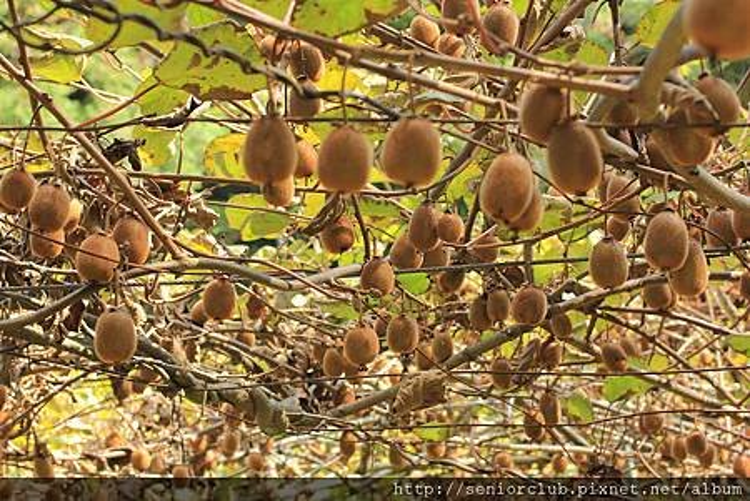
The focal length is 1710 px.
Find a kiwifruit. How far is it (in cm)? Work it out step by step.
Location: (574, 158)
Edges: (567, 120), (580, 195)
Size in pixels = sqrt((580 - 567)^2 + (195 - 120)^2) = 76 px
Real size ≈ 6.7 cm
Distance = focal length * real size / size in pixels = 1710 * 6.7 / 76 = 150.8 cm
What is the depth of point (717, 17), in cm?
125.0
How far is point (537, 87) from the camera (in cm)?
148.8
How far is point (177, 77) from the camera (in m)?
1.795
